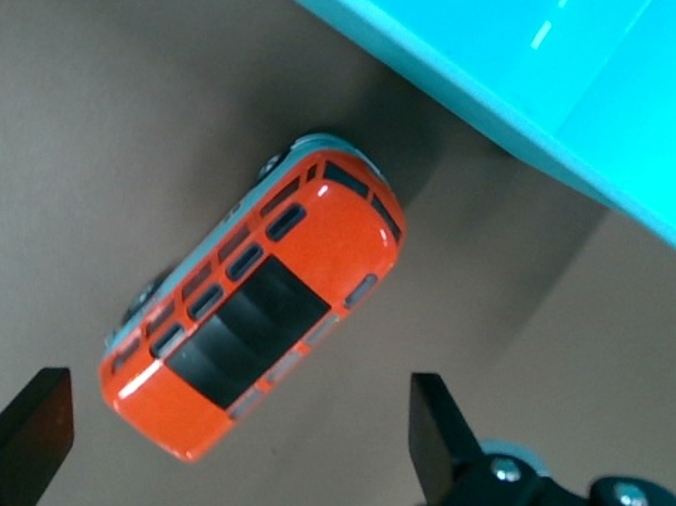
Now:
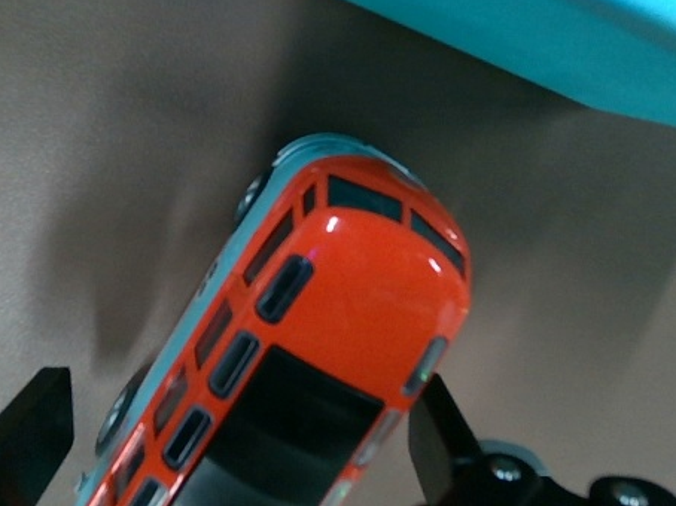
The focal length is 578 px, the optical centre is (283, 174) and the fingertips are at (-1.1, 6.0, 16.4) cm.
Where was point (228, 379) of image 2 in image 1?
[239, 270]
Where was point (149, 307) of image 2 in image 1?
[179, 230]
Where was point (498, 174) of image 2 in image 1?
[442, 189]
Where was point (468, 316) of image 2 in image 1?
[392, 269]
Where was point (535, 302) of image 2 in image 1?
[448, 282]
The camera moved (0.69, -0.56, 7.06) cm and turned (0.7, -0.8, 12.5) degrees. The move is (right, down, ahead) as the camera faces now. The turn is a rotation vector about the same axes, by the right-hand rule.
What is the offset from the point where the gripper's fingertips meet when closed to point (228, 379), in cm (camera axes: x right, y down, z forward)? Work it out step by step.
Match in image 1: (239, 270)
Lens distortion: small
Corrected for the turn = (239, 270) rotated by (-0.7, 0.8, -12.5) degrees = (270, 284)
Disparity in y = 284 - 379 = -95 px
Pixels from centre = 284 - 174 = 110 px
Depth = (focal length · move down - pixels from centre · move ahead) / disparity = (578 · (-0.56) - 110 · 7.06) / (-95) = (-323.68 - 776.6) / (-95) = -1100.28 / (-95) = 11.6 cm
Right of the camera = (x - centre x) · depth / focal length = (228 - 283) · 11.6 / 578 = -1.1 cm
Down from the camera = (y - centre y) · depth / focal length = (379 - 174) · 11.6 / 578 = 4.1 cm
From the fingertips = (right, down, depth) - fingertips = (-1.1, 4.1, 11.6) - (-1.1, 6.0, 16.4) = (0.0, -1.9, -4.8) cm
If I closed now, would that point be between the fingertips? no
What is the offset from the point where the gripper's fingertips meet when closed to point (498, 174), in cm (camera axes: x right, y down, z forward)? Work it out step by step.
Match in image 1: (442, 189)
Lens distortion: small
Corrected for the turn = (442, 189) rotated by (-0.7, 0.8, -12.5) degrees = (451, 160)
Disparity in x = 451 - 498 = -47 px
Pixels from centre = 451 - 283 = 168 px
Depth = (focal length · move right - pixels from centre · move ahead) / disparity = (578 · 0.69 - 168 · 7.06) / (-47) = (398.82 - 1186.08) / (-47) = -787.26 / (-47) = 16.8 cm
Right of the camera = (x - centre x) · depth / focal length = (498 - 283) · 16.8 / 578 = 6.2 cm
Down from the camera = (y - centre y) · depth / focal length = (174 - 174) · 16.8 / 578 = 0.0 cm
From the fingertips = (right, down, depth) - fingertips = (6.2, 0.0, 16.8) - (-1.1, 6.0, 16.4) = (7.3, -6.0, 0.4) cm
If I closed now, would that point be between the fingertips? no
